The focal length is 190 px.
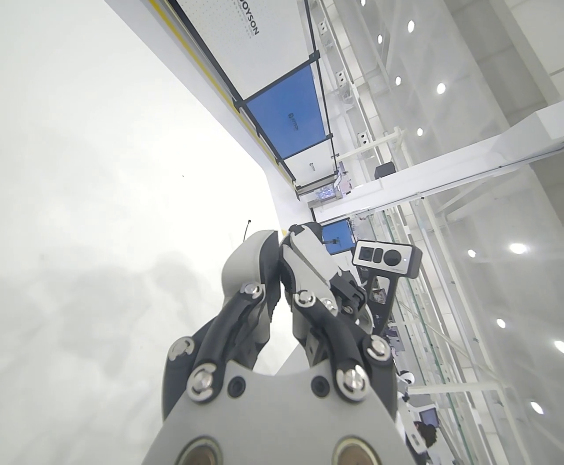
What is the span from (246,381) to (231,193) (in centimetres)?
42.1

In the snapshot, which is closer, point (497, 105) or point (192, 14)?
point (192, 14)

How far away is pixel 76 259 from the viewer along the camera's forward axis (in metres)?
0.160

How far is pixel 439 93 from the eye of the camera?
2.964m

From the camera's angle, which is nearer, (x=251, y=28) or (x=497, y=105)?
(x=251, y=28)

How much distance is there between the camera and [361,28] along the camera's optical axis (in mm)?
3960

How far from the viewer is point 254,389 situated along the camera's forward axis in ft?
0.192

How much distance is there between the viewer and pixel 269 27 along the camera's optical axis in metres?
1.281

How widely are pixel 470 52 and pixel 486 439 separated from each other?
6.169 meters

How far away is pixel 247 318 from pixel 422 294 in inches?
216.79

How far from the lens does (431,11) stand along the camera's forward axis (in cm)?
272.1

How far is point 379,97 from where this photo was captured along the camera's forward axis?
4.085 m

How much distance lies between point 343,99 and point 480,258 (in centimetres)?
372.5

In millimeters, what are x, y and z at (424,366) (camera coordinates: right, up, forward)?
(3226, -2828, 4178)

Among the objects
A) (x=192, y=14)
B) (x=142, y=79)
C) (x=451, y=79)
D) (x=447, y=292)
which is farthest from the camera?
(x=447, y=292)

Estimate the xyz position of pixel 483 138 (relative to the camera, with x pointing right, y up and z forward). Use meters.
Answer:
(2.730, 1.235, 2.557)

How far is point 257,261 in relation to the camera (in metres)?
0.102

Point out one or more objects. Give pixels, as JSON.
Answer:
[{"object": "thin dark zip tie", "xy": [246, 230]}]
